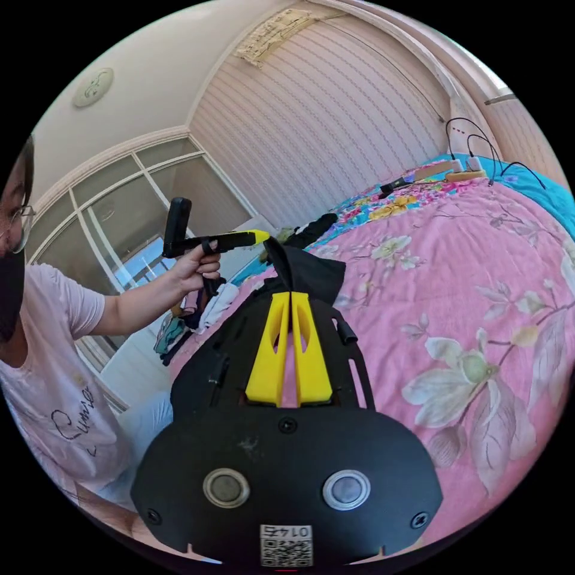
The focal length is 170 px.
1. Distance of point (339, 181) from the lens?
around 1.441 m
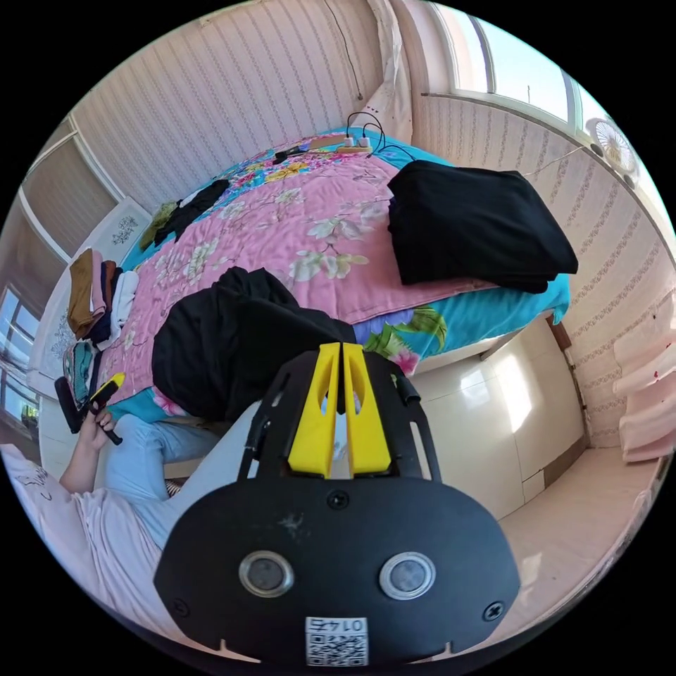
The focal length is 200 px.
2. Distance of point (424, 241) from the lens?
around 0.270 m
